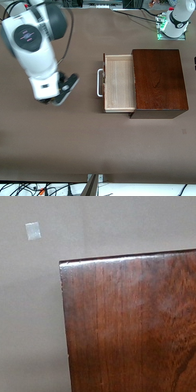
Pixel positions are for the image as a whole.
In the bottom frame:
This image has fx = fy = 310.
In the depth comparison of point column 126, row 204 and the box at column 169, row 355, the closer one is the box at column 169, row 355.
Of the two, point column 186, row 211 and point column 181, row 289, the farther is point column 186, row 211.
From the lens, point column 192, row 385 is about 370 mm away.
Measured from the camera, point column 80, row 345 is 362 mm away.
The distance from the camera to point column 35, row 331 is 568 mm.
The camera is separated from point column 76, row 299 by 360 mm.
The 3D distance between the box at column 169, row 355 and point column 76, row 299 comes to 130 mm.
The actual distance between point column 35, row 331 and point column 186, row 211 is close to 356 mm.
